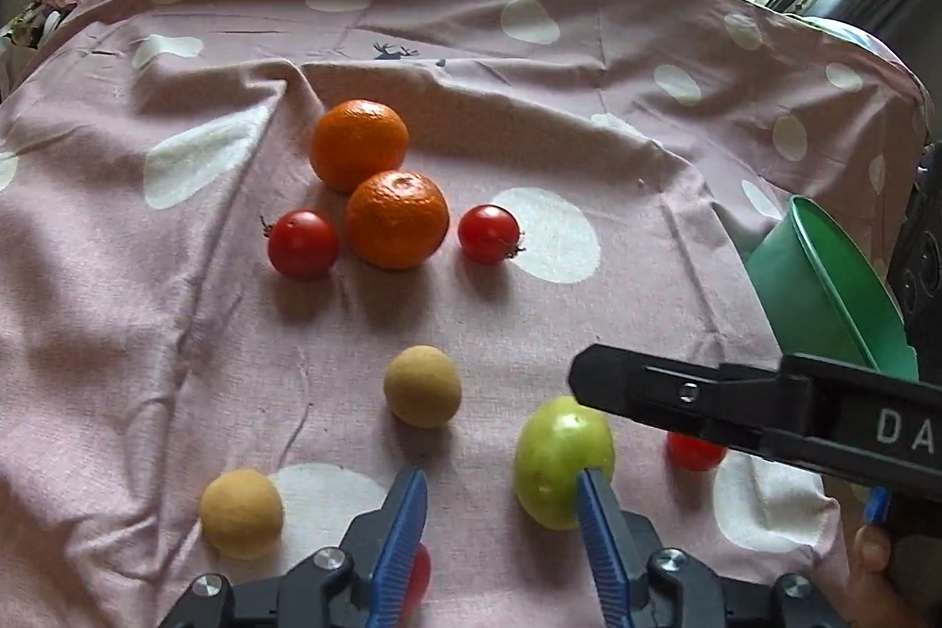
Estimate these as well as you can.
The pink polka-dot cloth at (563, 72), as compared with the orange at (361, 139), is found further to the right in the image.
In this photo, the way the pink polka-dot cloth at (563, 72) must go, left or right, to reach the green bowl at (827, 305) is right.
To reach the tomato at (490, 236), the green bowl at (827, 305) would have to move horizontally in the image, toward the left.
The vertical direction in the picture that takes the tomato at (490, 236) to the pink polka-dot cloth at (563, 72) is up.
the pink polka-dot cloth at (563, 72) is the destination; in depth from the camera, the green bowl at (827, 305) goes farther
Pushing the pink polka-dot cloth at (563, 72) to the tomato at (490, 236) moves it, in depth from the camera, closer
